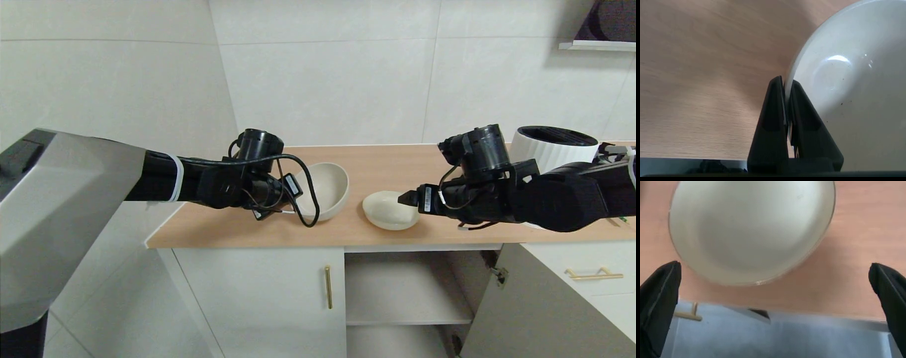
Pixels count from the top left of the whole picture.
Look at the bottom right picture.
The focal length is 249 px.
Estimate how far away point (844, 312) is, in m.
0.19
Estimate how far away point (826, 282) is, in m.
0.20
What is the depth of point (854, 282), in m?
0.19
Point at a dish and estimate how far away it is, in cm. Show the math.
Position in the image: (753, 212)
Opposite edges: (669, 212), (833, 212)
Apparent size = 833 - 669 = 164 px
True size ≈ 15.7 cm
Distance = focal length * true size / apparent size = 249 * 15.7 / 164 = 23.8 cm
